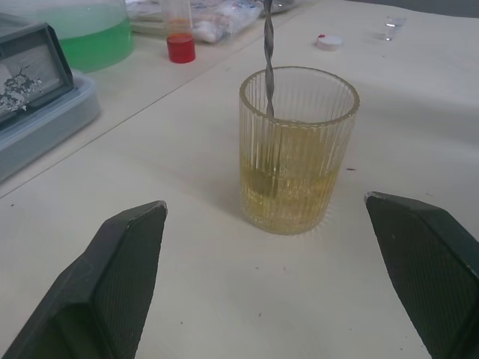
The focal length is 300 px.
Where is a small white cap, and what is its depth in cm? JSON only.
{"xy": [328, 43], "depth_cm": 43.2}
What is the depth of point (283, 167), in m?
0.17
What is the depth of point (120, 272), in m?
0.07
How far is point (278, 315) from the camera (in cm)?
16.3
